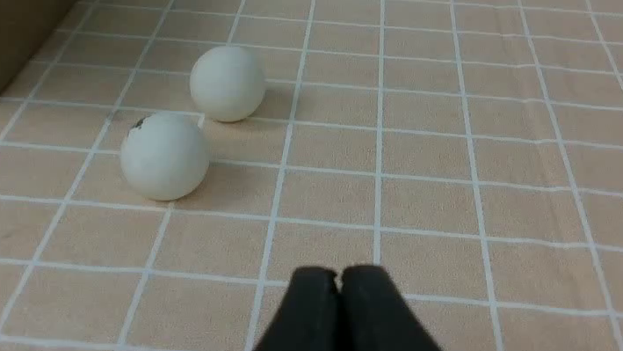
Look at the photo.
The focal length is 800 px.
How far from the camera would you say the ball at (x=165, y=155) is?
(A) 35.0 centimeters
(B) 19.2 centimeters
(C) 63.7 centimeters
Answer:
A
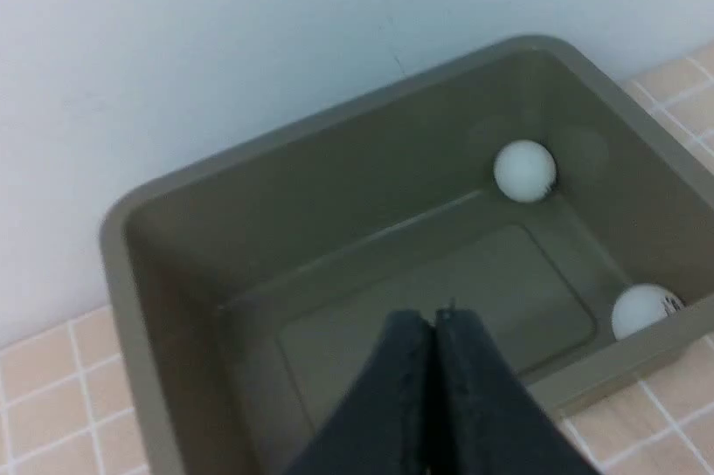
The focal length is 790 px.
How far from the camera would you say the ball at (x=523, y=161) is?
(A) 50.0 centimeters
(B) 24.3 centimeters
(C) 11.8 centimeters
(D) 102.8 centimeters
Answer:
A
